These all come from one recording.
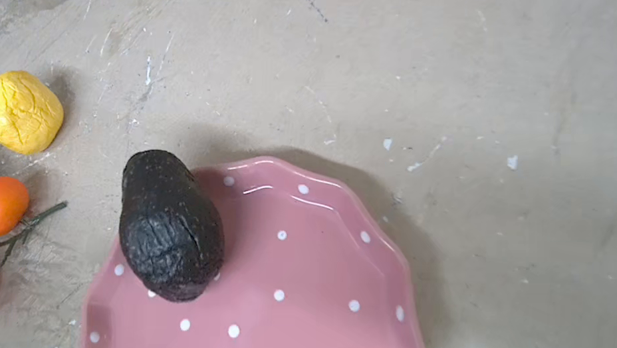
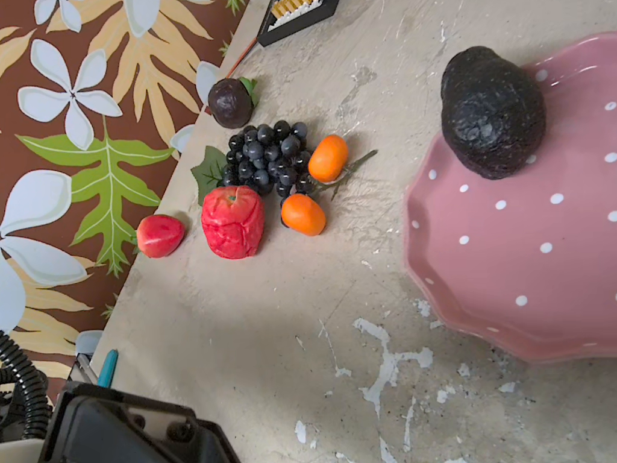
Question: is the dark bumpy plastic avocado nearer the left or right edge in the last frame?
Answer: Right.

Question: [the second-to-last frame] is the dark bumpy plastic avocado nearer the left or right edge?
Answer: Left.

